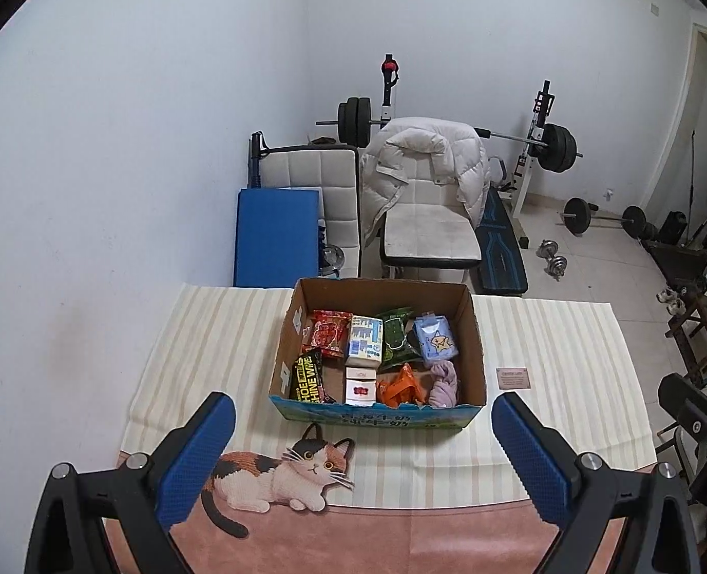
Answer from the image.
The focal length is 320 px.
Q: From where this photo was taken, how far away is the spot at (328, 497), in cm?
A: about 42.2 centimeters
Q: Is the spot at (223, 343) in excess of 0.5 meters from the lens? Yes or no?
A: yes
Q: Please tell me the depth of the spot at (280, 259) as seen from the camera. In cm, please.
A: about 107.3 centimeters
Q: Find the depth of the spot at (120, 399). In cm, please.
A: about 48.6 centimeters
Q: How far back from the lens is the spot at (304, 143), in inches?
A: about 71.1 inches
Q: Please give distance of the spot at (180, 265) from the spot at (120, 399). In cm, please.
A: about 37.9 centimeters
